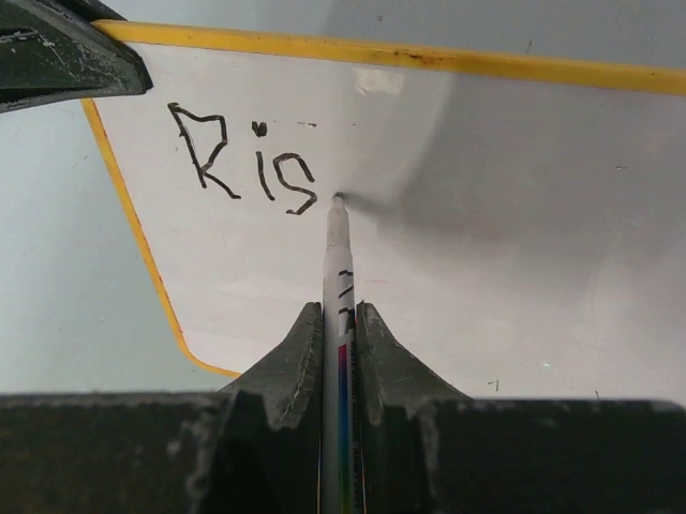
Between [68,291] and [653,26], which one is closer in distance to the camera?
[653,26]

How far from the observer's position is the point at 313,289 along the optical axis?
0.735 feet

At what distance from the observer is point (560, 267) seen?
0.593ft

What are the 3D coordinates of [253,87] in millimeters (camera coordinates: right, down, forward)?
(-31, -59, 160)

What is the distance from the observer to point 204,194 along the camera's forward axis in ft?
0.656

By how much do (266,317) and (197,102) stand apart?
120mm

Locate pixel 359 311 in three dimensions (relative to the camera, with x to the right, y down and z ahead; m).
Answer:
(0.005, 0.015, 0.131)

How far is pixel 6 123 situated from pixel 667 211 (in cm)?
46.1

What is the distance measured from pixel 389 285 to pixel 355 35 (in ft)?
0.715

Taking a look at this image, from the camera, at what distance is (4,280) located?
36.4cm

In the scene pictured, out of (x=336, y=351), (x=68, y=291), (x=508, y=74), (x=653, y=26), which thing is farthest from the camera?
(x=68, y=291)

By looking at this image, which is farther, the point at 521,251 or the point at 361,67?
the point at 521,251

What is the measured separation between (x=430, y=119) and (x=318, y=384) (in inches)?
3.81

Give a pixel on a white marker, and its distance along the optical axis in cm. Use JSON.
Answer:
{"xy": [337, 246], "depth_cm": 15.7}

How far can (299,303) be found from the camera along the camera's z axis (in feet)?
0.765

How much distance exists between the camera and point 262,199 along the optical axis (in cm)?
19.3

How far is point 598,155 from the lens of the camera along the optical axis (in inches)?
5.78

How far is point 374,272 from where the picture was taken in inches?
8.08
